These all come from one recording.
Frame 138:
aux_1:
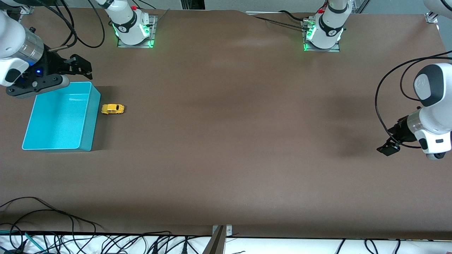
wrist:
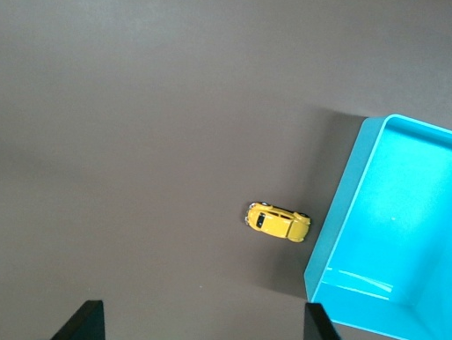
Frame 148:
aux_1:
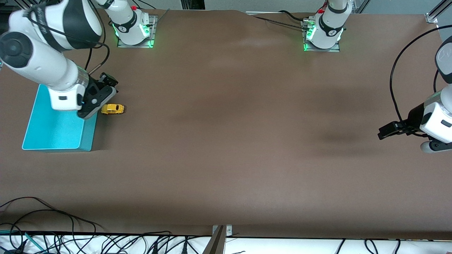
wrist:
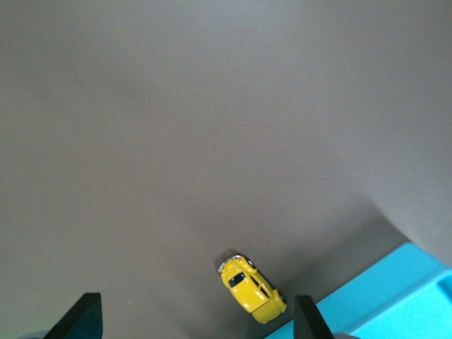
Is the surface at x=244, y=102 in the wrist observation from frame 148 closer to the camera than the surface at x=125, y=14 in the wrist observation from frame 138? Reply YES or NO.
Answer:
YES
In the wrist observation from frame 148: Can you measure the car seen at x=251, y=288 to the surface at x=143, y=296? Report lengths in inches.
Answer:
6.8 inches
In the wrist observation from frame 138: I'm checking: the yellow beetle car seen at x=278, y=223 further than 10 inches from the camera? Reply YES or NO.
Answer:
YES
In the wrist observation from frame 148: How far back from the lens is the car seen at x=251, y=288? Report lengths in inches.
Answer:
16.8 inches
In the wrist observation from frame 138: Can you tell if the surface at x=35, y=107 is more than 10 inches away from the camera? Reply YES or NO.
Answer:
YES
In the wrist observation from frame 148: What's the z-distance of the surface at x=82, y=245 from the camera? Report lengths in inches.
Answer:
18.7 inches
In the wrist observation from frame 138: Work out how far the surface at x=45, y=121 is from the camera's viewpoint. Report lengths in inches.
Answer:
22.2 inches
